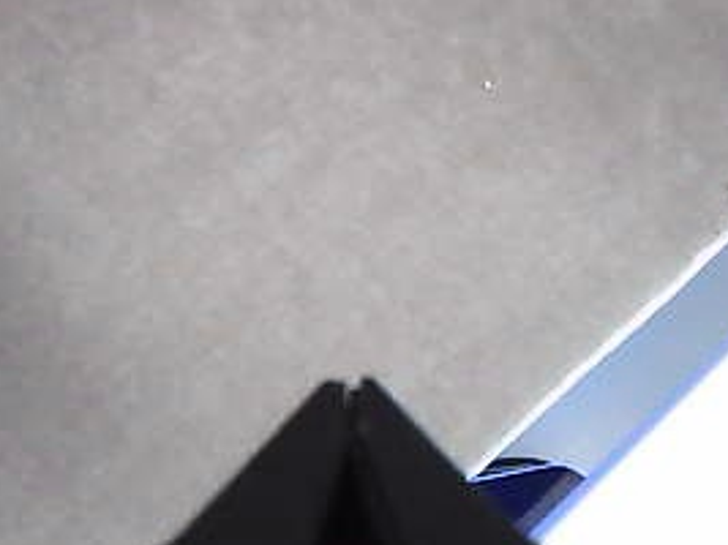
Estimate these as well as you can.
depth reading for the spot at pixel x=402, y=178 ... 41.1 centimeters
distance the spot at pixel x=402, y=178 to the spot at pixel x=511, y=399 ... 8.0 centimeters
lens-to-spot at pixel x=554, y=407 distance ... 39.9 centimeters
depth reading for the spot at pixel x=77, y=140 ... 38.5 centimeters
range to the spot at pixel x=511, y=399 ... 39.6 centimeters
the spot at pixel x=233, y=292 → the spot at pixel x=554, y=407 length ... 10.9 centimeters
